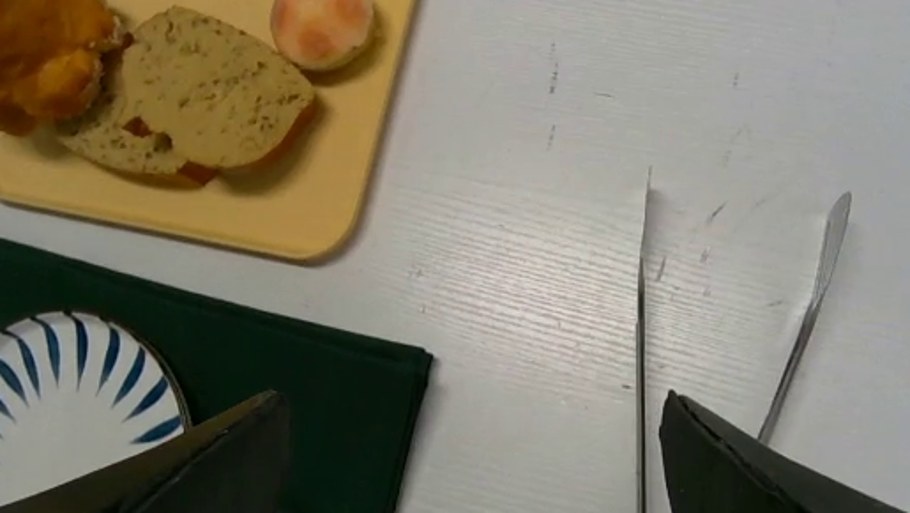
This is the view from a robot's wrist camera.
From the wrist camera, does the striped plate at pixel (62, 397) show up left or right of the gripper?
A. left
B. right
A
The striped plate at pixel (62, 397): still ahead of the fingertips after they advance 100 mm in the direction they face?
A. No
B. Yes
B
